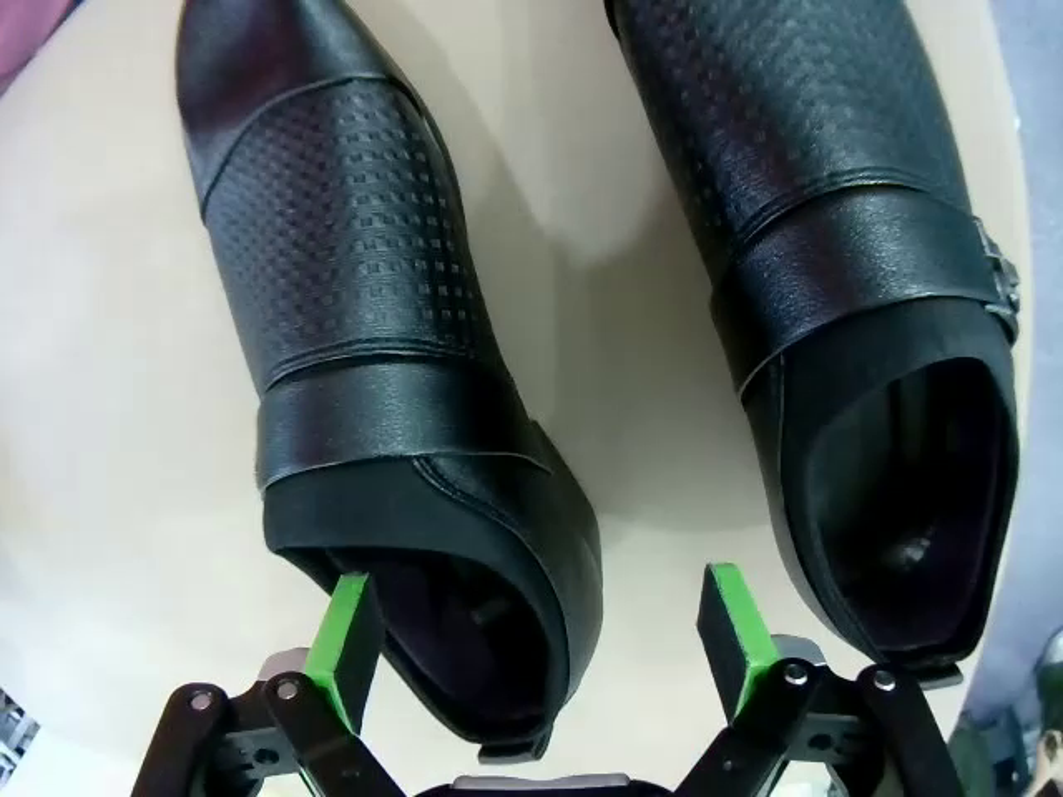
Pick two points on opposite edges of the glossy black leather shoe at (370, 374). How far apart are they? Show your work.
Actual size ≈ 6.8 cm
Edge pixels: (259, 420), (491, 325)
Apparent size = √((491 − 259)² + (420 − 325)²) = 251 px
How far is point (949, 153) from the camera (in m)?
0.112
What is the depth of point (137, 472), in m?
0.275
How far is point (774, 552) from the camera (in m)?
0.243
